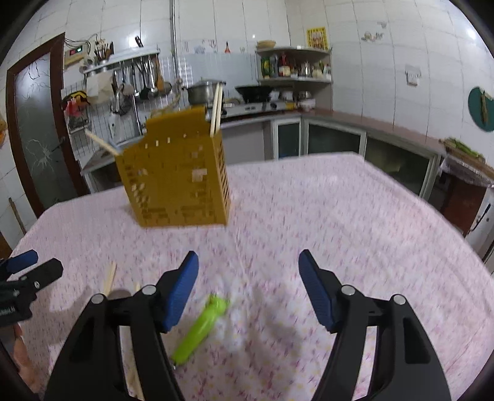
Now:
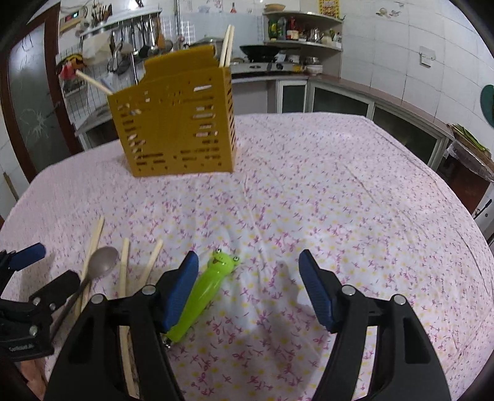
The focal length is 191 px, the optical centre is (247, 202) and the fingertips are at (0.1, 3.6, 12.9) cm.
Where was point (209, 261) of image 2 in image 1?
[207, 303]
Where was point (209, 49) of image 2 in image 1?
[202, 110]
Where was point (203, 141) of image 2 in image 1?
[199, 199]
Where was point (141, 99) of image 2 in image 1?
[145, 161]
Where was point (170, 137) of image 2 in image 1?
[171, 195]
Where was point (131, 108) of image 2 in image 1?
[136, 169]
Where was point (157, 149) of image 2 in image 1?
[160, 204]
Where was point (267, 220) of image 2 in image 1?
[255, 269]
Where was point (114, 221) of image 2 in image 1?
[125, 266]
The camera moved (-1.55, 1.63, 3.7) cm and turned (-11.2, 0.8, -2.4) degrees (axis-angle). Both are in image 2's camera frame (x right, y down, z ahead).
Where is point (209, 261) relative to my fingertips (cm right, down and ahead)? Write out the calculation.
In image 1: (207, 303)
Lens distortion: too large to triangulate
Estimated depth ~ 14.7 cm
Right of the camera ~ -3.0 cm
Down from the camera ~ 4.8 cm
Offset = (right, down, depth) - fingertips = (-3.0, 4.8, 14.7) - (0.1, 3.6, 12.9) = (-3.1, 1.2, 1.8) cm
Between the fingers? maybe
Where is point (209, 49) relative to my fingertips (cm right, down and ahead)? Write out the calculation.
In image 1: (202, 110)
Lens distortion: too large to triangulate
Estimated depth ~ 19.0 cm
Right of the camera ~ -5.0 cm
Down from the camera ~ -20.6 cm
Offset = (right, down, depth) - fingertips = (-5.0, -20.6, 19.0) - (0.1, 3.6, 12.9) = (-5.1, -24.2, 6.1) cm
Between the fingers? no
